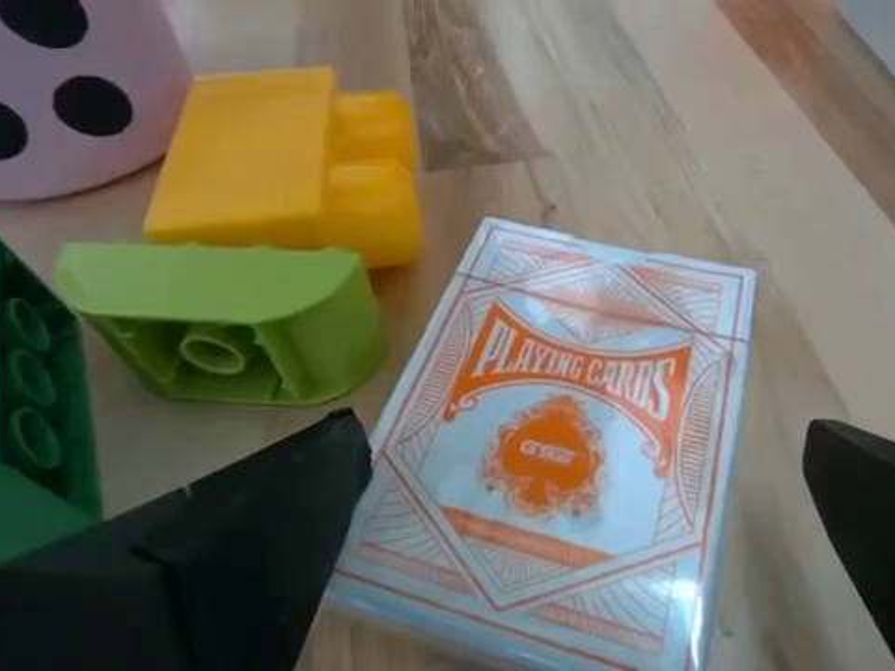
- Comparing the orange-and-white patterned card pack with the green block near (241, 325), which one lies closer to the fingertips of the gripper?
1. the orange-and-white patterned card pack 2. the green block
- 1
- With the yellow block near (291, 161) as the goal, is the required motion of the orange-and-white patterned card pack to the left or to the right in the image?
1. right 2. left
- 2
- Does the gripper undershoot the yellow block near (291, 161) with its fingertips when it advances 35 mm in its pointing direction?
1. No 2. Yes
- 2
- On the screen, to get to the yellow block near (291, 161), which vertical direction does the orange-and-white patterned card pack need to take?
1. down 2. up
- 2
